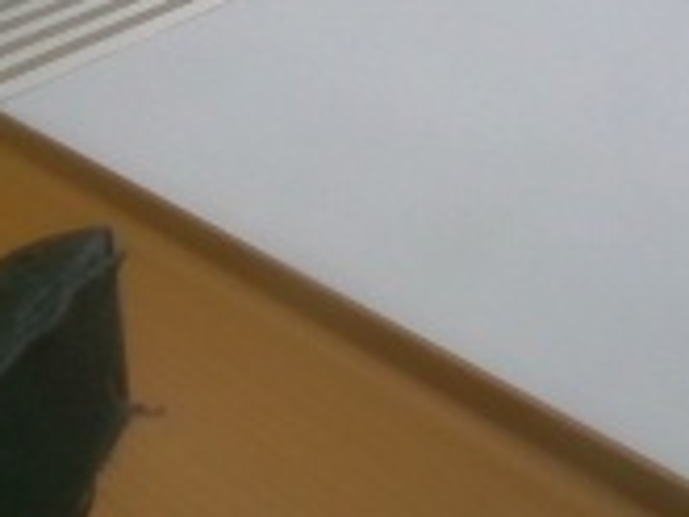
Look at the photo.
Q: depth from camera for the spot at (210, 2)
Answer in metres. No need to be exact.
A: The depth is 0.46 metres.
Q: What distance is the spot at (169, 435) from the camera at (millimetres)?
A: 242 millimetres.
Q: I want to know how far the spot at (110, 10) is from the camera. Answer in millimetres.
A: That's 452 millimetres.
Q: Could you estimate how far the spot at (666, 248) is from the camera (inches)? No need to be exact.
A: It's roughly 12 inches from the lens.
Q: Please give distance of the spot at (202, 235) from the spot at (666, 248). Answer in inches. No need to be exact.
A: About 6 inches, straight-line.
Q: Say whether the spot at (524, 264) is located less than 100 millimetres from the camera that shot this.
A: no
